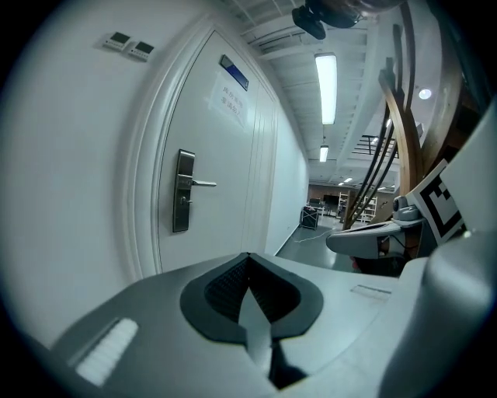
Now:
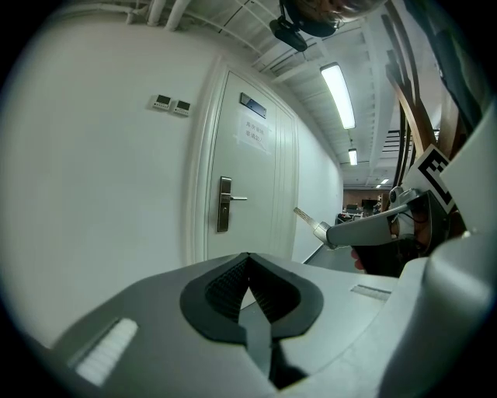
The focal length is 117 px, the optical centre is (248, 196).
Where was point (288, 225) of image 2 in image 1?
[261, 219]
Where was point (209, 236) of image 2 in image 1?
[160, 240]
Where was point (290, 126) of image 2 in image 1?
[271, 109]
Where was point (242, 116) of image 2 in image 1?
[220, 79]
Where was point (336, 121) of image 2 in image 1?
[314, 115]
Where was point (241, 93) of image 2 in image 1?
[223, 55]
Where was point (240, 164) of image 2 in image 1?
[209, 137]
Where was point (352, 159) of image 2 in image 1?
[322, 156]
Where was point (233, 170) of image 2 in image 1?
[199, 142]
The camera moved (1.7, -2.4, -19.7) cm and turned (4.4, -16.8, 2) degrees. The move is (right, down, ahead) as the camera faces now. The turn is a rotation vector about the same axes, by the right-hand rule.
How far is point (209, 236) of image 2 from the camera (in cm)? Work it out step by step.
Match in image 1: (160, 240)
Lens distortion: too large to triangulate
Depth by eye ≈ 63.0 cm
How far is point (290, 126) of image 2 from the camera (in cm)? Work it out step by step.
Match in image 1: (271, 109)
Lens distortion: too large to triangulate
Depth by eye ≈ 116.7 cm
